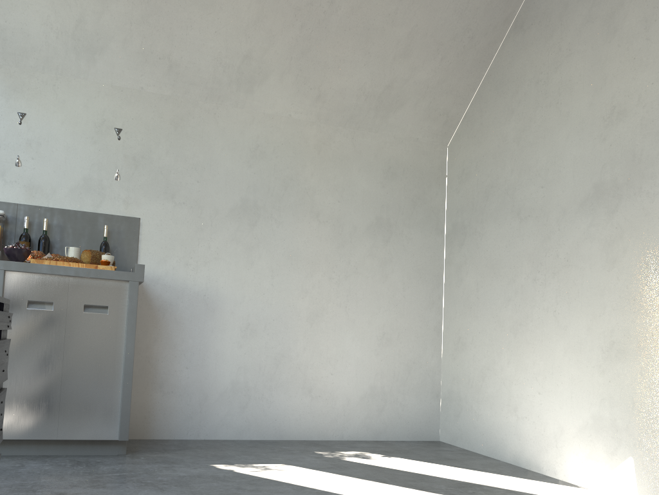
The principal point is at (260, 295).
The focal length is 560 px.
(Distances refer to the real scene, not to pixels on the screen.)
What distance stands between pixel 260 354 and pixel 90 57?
2.28m

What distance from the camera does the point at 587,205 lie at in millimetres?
3243

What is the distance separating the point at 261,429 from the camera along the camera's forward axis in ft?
13.1

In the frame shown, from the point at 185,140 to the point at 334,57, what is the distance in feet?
3.92

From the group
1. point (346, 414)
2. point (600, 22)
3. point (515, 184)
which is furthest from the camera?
point (346, 414)

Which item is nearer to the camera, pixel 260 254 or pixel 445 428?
pixel 260 254

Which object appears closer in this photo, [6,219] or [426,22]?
[6,219]

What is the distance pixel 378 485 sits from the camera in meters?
2.90

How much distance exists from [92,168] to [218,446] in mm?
2004

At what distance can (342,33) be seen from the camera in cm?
382

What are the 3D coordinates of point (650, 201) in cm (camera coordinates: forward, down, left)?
(287, -48, -200)

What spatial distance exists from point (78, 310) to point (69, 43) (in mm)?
1750

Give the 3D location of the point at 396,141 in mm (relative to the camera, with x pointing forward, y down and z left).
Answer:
(4443, -1215, -1093)

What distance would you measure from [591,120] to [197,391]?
116 inches

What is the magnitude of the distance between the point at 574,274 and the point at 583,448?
99 cm

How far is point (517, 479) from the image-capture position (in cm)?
324

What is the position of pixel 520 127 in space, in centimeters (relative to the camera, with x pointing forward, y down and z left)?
(380, -113, -177)

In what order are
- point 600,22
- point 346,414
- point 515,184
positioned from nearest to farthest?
point 600,22
point 515,184
point 346,414

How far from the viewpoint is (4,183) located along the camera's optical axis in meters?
3.58

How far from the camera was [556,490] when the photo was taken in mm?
3025

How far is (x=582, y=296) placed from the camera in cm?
323

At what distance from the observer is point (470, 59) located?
4.09m
